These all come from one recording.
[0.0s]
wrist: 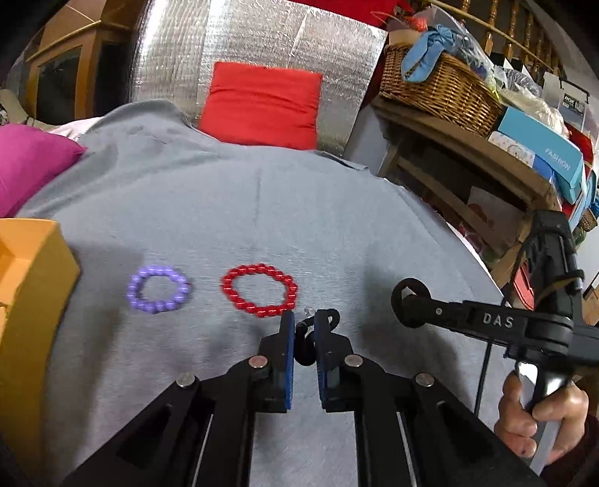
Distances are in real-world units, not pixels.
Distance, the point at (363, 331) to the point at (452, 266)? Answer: About 262 millimetres apart.
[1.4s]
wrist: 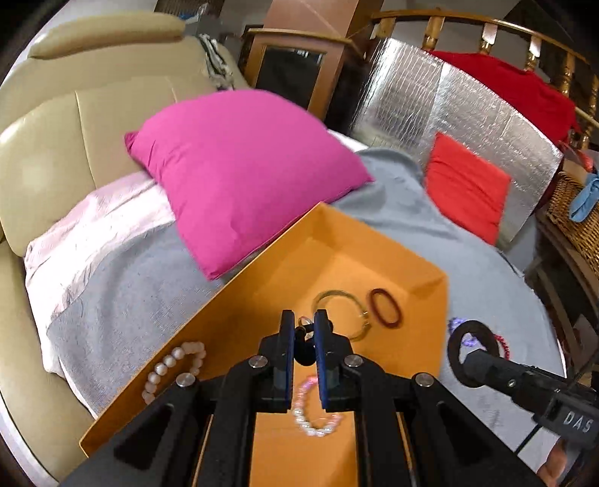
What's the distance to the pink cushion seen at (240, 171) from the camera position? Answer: Depth: 267 millimetres.
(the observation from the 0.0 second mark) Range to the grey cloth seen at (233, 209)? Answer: 298 millimetres from the camera.
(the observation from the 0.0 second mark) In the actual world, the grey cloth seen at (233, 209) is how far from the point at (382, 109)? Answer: Estimated: 837 millimetres.
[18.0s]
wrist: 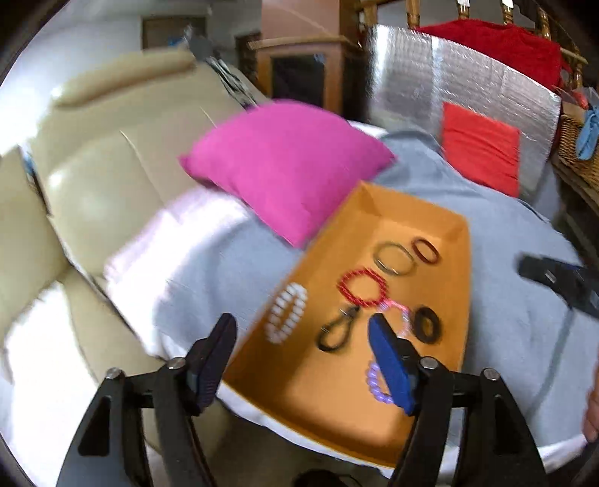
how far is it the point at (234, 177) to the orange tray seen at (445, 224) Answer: 375 millimetres
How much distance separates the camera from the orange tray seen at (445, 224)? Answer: I'd estimate 342 millimetres.
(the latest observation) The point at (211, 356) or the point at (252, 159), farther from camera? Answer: That would be the point at (252, 159).
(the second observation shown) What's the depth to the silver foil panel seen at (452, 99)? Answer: Close to 686 millimetres.
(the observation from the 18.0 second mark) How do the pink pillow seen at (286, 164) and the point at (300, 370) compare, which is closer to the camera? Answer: The point at (300, 370) is closer.
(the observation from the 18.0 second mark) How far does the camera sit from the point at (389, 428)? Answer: 163 millimetres, roughly.
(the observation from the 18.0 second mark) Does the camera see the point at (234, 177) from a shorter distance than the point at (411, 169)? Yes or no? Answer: yes
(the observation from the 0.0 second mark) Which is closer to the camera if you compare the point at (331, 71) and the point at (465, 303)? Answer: The point at (465, 303) is closer to the camera.
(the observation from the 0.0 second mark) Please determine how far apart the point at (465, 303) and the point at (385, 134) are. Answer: About 1049 millimetres.
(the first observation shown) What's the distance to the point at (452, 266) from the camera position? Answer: 344 millimetres, roughly.
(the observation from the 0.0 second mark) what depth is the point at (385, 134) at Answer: That's 956 millimetres.
